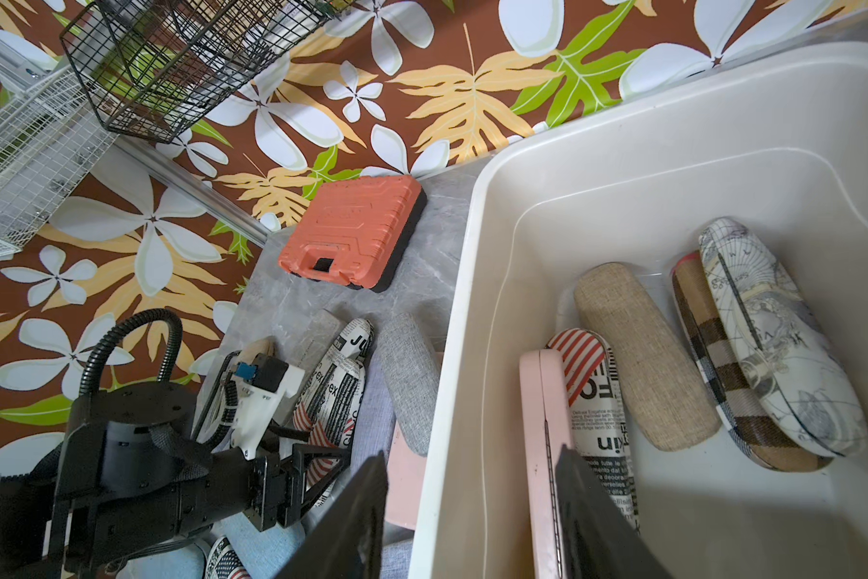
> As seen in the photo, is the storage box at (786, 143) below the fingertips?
No.
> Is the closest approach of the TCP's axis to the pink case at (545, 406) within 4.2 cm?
No.
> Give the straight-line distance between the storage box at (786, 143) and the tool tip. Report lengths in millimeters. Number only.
265
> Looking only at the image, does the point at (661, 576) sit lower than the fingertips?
Yes.
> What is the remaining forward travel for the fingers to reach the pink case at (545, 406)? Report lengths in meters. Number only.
0.094
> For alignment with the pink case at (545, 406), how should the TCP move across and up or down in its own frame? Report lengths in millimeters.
right: 53, down: 70
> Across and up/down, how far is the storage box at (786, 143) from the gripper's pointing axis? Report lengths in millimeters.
right: 201, up: 73
